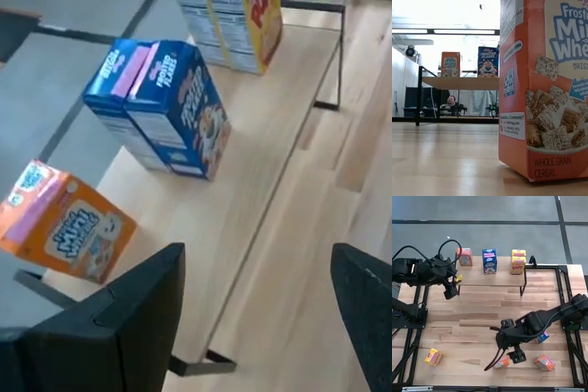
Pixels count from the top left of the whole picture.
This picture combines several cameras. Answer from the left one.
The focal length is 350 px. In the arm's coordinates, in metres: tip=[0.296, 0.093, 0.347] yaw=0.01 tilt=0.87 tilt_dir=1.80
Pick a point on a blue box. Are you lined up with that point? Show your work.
Blue box: pixel (162, 103)
Where the gripper would land if lowered straight down: (318, 354)
Gap right in the picture ≈ -0.085 m
Gap up in the picture ≈ 0.157 m
Picture right, in the arm's axes = (cos(yaw), sin(yaw)) = (cos(0.01), sin(0.01)) = (1.000, 0.010)
Picture up, in the arm's axes = (-sin(yaw), cos(yaw)) = (-0.010, 1.000)
Move = gap right · picture right + gap up · picture up = -0.085 · (1.000, 0.010) + 0.157 · (-0.010, 1.000) = (-0.087, 0.156) m
Goal = tip + move = (0.296, 0.093) + (-0.087, 0.156) = (0.209, 0.249) m
Distance to move = √((-0.087)² + 0.156²) = 0.179 m
Lined up (within 0.02 m)? 0.179 ≥ 0.02, so no
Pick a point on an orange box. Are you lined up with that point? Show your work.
Orange box: pixel (59, 222)
Where the gripper would land if lowered straight down: (318, 354)
Gap right in the picture ≈ -0.175 m
Gap up in the picture ≈ 0.079 m
Picture right, in the arm's axes = (cos(yaw), sin(yaw)) = (cos(0.01), sin(0.01)) = (1.000, 0.010)
Picture up, in the arm's axes = (-sin(yaw), cos(yaw)) = (-0.010, 1.000)
Move = gap right · picture right + gap up · picture up = -0.175 · (1.000, 0.010) + 0.079 · (-0.010, 1.000) = (-0.176, 0.077) m
Goal = tip + move = (0.296, 0.093) + (-0.176, 0.077) = (0.120, 0.170) m
Distance to move = √((-0.176)² + 0.077²) = 0.192 m
Lined up (within 0.02 m)? 0.192 ≥ 0.02, so no
